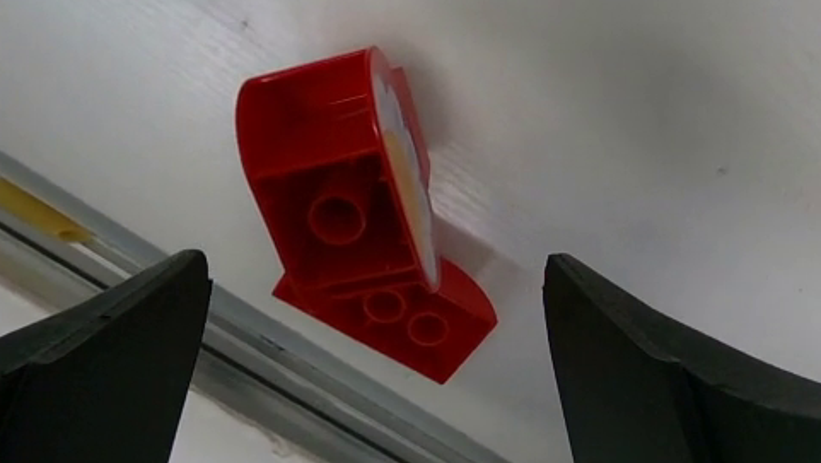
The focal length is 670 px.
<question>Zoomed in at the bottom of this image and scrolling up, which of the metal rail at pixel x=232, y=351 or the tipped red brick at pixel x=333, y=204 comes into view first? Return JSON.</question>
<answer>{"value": "the metal rail"}</answer>
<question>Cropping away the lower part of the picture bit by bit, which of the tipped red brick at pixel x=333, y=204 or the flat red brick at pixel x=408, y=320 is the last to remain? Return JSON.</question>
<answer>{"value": "the tipped red brick"}</answer>
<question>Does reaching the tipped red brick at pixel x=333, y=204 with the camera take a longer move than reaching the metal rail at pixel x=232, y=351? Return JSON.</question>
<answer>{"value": "no"}</answer>
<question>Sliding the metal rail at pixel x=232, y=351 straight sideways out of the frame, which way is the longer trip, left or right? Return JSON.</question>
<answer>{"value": "right"}</answer>
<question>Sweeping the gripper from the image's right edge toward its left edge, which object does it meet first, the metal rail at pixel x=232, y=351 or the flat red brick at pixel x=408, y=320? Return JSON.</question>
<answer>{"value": "the flat red brick"}</answer>
